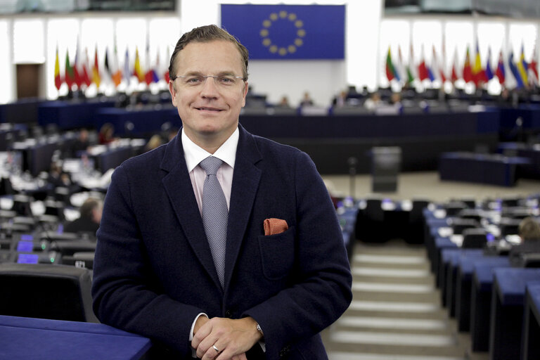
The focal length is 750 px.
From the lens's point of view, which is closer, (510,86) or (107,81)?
(107,81)

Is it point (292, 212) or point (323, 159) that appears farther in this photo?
point (323, 159)

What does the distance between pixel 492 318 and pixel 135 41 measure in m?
26.8

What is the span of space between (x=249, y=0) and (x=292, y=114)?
34.4ft

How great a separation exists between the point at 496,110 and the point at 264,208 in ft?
64.3

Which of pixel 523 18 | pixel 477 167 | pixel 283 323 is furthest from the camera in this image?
pixel 523 18

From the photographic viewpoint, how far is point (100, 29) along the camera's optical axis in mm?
29922

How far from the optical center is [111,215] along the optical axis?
2.07 m

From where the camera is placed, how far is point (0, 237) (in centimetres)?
718

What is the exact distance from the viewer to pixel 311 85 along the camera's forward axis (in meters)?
28.4

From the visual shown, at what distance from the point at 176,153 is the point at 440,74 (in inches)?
1062

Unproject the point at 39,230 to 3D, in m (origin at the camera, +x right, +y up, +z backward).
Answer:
(-2.50, -0.54, -8.11)

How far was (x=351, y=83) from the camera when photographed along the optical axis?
2961 cm

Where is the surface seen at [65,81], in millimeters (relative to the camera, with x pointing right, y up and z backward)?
(-6796, 3287, -24891)

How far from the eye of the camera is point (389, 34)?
30.5 metres

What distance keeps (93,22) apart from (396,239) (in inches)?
812

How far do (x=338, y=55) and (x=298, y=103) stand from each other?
2.81m

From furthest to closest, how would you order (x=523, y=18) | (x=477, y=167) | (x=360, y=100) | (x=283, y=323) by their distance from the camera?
1. (x=523, y=18)
2. (x=360, y=100)
3. (x=477, y=167)
4. (x=283, y=323)

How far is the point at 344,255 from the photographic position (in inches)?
83.9

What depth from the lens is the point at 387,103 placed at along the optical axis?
75.8ft

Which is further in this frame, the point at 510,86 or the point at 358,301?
the point at 510,86

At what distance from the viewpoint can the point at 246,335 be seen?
1.97m

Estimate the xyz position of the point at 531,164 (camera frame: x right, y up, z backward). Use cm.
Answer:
(649, 38, -1858)
